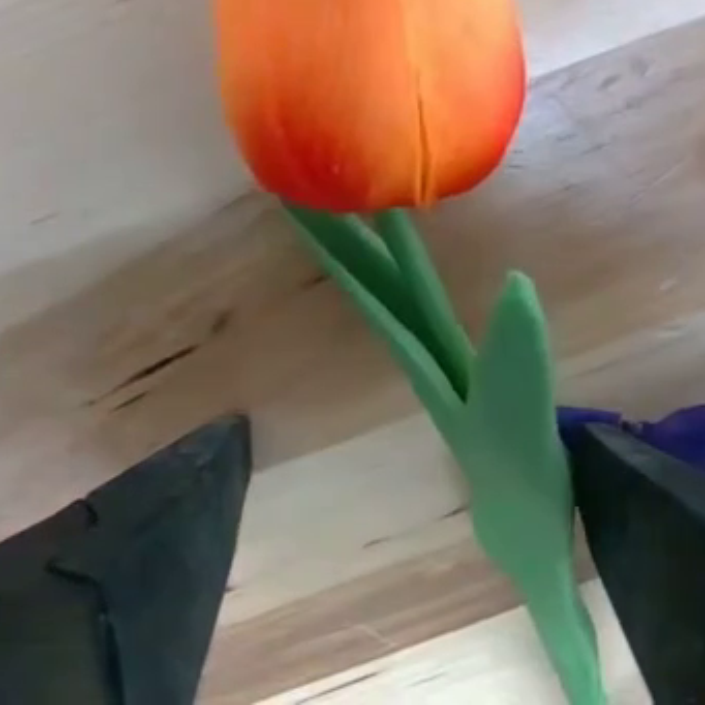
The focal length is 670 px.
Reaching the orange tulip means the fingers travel 0.4 inches to the left, 2.4 inches up and 1.1 inches back.
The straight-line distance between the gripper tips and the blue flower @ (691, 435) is 1.6 inches.
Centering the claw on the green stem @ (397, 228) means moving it 0.2 inches to the left and 1.5 inches up.
